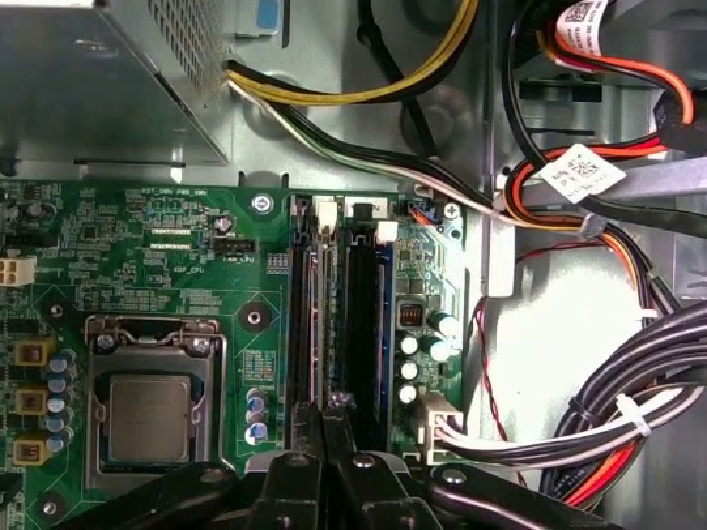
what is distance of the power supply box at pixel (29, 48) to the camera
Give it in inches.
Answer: About 2.8 in.
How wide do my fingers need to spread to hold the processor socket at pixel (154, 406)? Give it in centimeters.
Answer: That'd be about 3.1 cm.
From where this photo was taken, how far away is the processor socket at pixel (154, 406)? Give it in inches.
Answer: Estimated at 7.5 in.
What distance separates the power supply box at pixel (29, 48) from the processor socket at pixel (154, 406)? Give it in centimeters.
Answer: The distance is about 15.2 cm.
